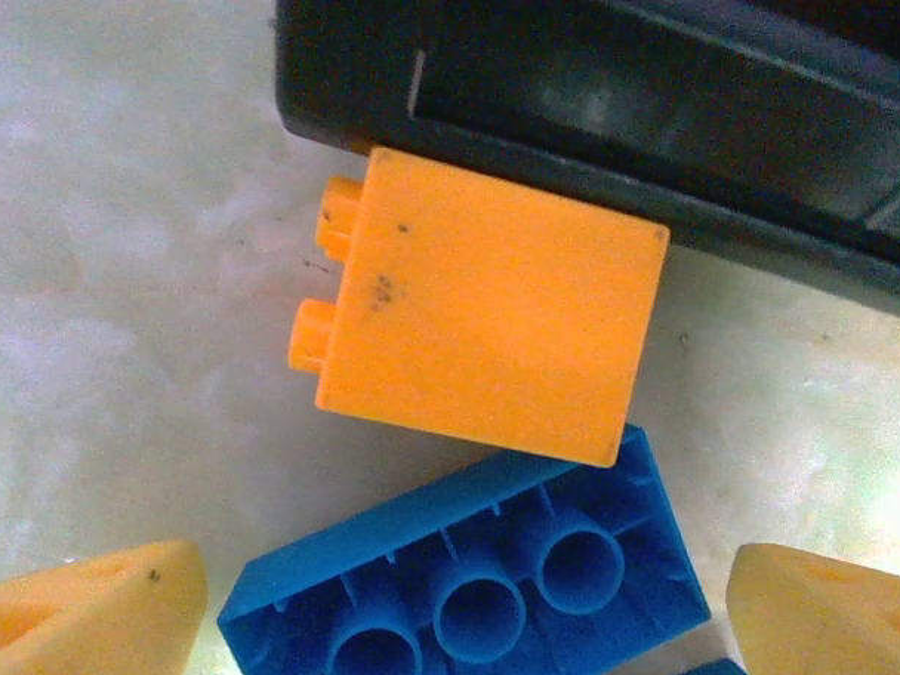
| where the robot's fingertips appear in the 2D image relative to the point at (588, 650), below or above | above |
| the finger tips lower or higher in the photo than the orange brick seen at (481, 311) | lower |
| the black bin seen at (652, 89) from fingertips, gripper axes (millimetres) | right by 20, up by 67, forward by 1 |
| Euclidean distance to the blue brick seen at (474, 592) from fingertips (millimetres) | 14 |
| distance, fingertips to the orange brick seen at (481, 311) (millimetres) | 43 |
